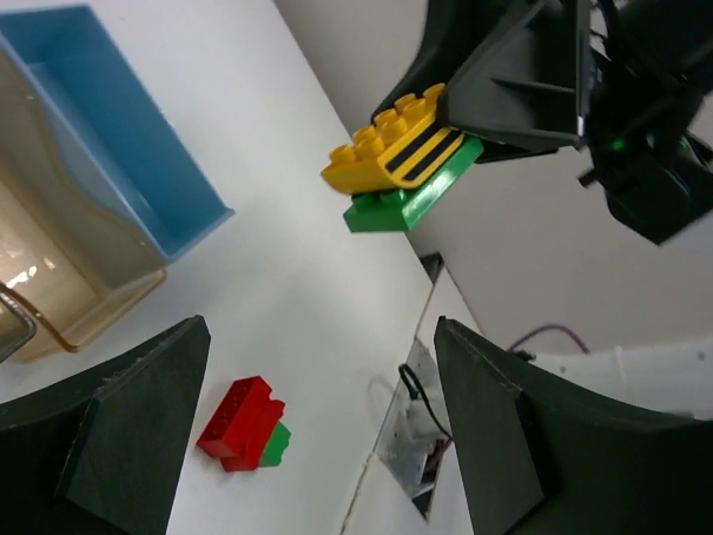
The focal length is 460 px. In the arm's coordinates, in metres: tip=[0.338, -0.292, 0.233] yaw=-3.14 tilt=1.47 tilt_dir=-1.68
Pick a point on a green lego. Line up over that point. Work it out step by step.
Green lego: at (384, 211)
Where the gripper would land: (42, 431)
Offset right in the image ≈ 0.014 m
Offset up in the image ≈ 0.047 m
Image right, in the arm's axes = (cos(yaw), sin(yaw)) = (cos(-3.14), sin(-3.14)) = (-1.000, -0.002)
Image up, in the arm's axes = (-sin(yaw), cos(yaw)) = (0.002, -1.000)
Move = offset right * image right + offset up * image up = 0.014 * (-1.000, -0.002) + 0.047 * (0.002, -1.000) = (-0.014, -0.047) m
Target = tip + move = (0.338, -0.292) + (-0.014, -0.047) = (0.324, -0.339) m
Length of the move = sqrt((-0.014)^2 + (-0.047)^2) = 0.049 m
Already lined up (within 0.02 m)? 0.049 >= 0.02, so no
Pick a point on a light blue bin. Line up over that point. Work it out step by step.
Light blue bin: at (127, 158)
Where the gripper would land: (42, 431)
Offset right in the image ≈ -0.011 m, after correcting for the viewing angle (in raw pixels, the point is right of the landing spot)
Offset up in the image ≈ 0.200 m
Image right, in the arm's axes = (cos(yaw), sin(yaw)) = (cos(-3.14), sin(-3.14)) = (-1.000, -0.002)
Image up, in the arm's axes = (-sin(yaw), cos(yaw)) = (0.002, -1.000)
Move = offset right * image right + offset up * image up = -0.011 * (-1.000, -0.002) + 0.200 * (0.002, -1.000) = (0.011, -0.200) m
Target = tip + move = (0.338, -0.292) + (0.011, -0.200) = (0.349, -0.492) m
Length of the move = sqrt(0.011^2 + (-0.200)^2) = 0.200 m
Already lined up (within 0.02 m)? 0.200 >= 0.02, so no
